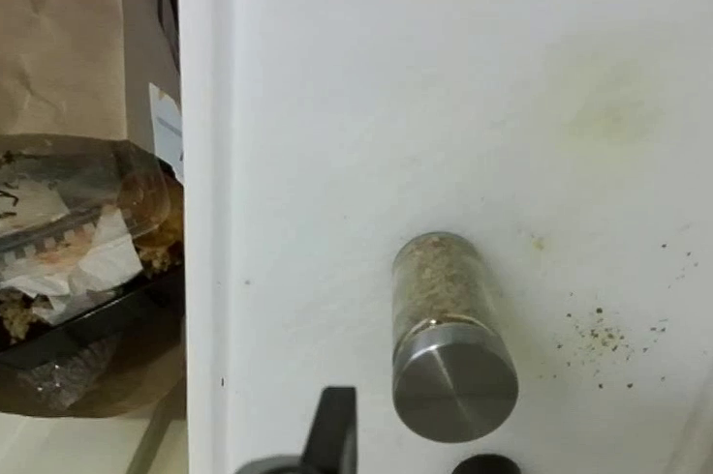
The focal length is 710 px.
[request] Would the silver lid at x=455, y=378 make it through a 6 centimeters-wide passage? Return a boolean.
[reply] true
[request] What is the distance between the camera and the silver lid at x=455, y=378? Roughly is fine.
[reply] The silver lid at x=455, y=378 sits about 24 centimeters away.
